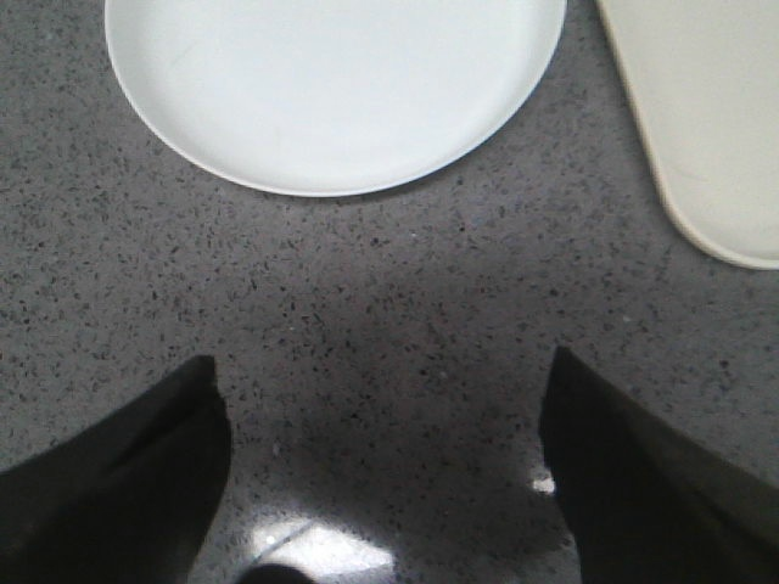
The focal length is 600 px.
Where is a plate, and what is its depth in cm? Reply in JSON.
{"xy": [312, 97], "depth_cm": 24.9}
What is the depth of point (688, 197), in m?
0.218
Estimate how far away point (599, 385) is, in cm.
9.9
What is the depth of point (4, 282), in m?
0.236
